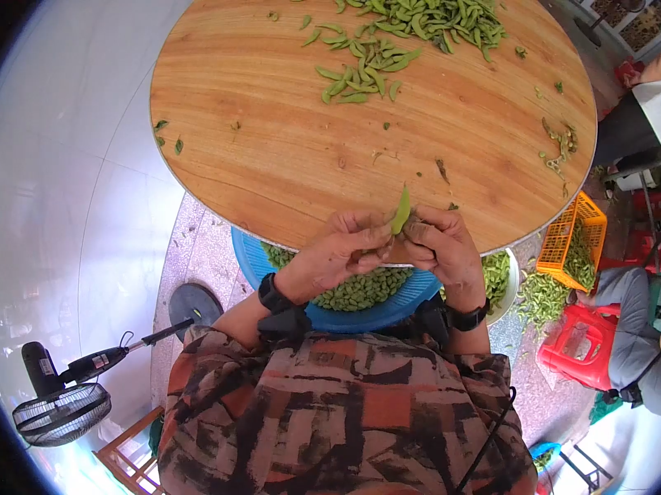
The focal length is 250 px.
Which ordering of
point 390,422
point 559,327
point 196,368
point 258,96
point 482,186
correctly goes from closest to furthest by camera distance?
point 390,422, point 196,368, point 482,186, point 258,96, point 559,327

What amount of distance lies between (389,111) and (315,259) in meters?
0.255

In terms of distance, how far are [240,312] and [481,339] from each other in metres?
0.347

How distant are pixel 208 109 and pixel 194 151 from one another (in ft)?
0.275

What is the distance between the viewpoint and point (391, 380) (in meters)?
0.261

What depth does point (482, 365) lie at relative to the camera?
0.992 ft

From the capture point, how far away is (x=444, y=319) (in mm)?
310

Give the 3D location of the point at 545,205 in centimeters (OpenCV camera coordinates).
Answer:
(36.2, -6.9, 30.9)

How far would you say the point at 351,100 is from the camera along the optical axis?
0.343 meters

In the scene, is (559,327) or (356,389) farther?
(559,327)

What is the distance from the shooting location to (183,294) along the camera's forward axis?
1243mm

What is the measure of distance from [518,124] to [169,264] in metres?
1.563

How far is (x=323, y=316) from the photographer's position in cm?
45.6

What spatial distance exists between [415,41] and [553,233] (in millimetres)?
1204

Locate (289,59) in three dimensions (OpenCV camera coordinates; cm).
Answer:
(-8.2, -33.8, 36.2)

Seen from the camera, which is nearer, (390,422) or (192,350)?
(390,422)

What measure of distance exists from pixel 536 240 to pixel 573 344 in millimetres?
810

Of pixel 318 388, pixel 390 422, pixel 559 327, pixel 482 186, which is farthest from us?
pixel 559 327

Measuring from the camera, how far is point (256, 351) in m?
0.332

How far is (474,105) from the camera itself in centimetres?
32.4

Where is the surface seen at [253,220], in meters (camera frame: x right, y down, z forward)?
(-0.116, -0.039, 0.365)

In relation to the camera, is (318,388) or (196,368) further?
(196,368)

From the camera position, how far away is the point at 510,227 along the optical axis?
0.322m
